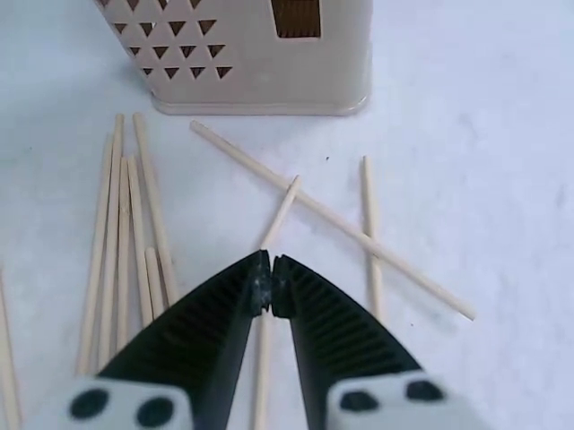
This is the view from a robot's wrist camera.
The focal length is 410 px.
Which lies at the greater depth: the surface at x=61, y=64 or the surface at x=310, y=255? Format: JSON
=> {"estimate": "surface at x=61, y=64"}
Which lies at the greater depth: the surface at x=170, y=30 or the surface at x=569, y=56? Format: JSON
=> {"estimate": "surface at x=569, y=56"}
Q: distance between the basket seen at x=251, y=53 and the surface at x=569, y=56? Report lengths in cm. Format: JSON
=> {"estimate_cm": 19.7}
